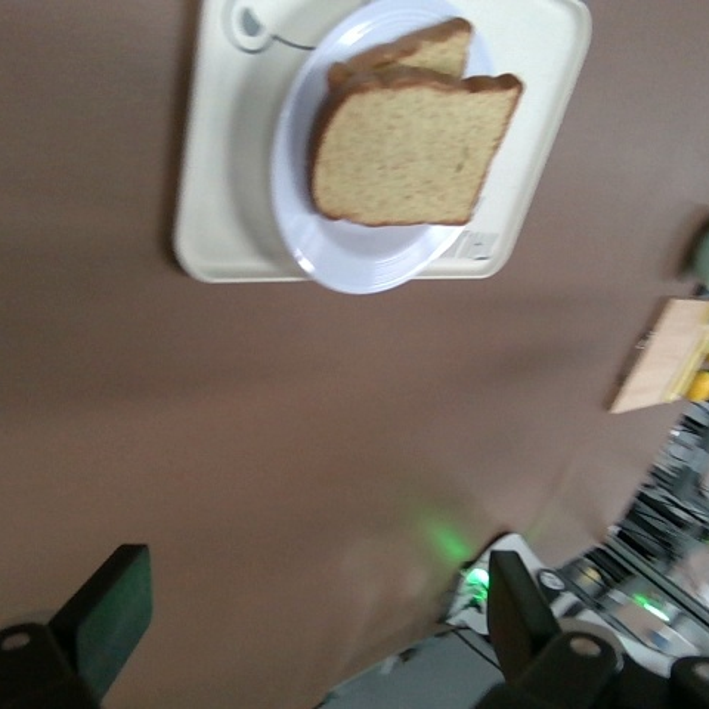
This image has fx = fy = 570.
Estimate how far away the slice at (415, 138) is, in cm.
41.7
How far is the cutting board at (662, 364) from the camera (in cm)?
106.9
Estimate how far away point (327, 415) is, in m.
0.593
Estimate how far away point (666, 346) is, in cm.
107.4
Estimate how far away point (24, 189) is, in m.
0.329
